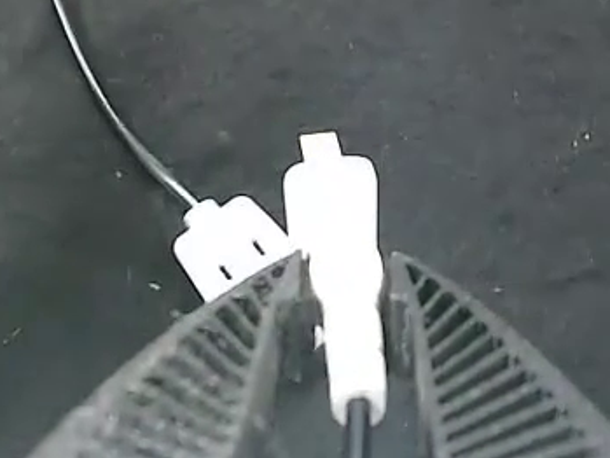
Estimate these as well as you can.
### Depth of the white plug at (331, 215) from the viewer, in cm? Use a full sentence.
From the viewpoint of this photo, the white plug at (331, 215) is 13.1 cm away.

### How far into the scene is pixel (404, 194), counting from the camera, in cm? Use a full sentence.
Seen from the camera, pixel (404, 194) lies at a depth of 25.6 cm.

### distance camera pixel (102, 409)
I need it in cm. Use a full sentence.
The distance between the lens and pixel (102, 409) is 9.4 cm.

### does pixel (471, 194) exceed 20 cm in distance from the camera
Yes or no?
yes

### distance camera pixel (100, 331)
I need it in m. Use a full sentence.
Pixel (100, 331) is at a depth of 0.248 m.

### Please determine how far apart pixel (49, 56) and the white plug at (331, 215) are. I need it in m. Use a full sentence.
distance from pixel (49, 56) to the white plug at (331, 215) is roughly 0.174 m

